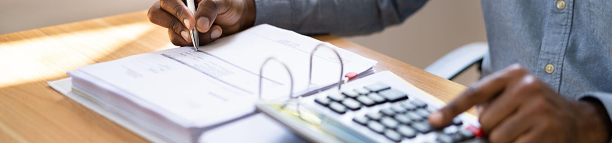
Estimate depth: the document @ (220,76).
=> about 71.4cm
Tell me the actual length of the document @ (220,76).
=> about 29.0cm
